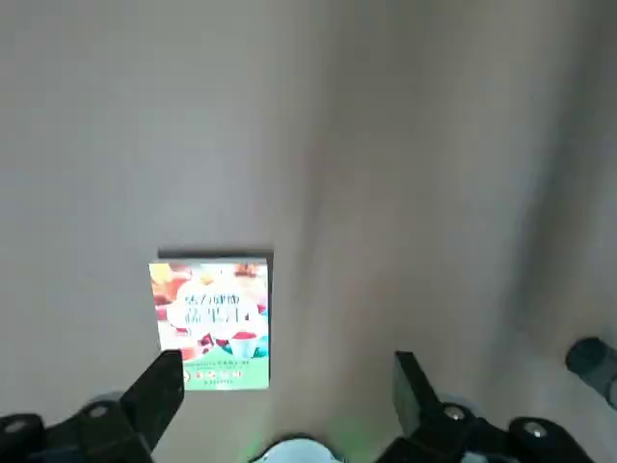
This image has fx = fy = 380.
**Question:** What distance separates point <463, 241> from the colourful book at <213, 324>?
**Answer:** 42.9 centimetres

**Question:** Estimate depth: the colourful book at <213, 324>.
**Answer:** 59.4 centimetres

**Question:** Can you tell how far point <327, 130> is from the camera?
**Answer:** 54.5 centimetres

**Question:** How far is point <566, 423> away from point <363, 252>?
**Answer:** 59.5 centimetres

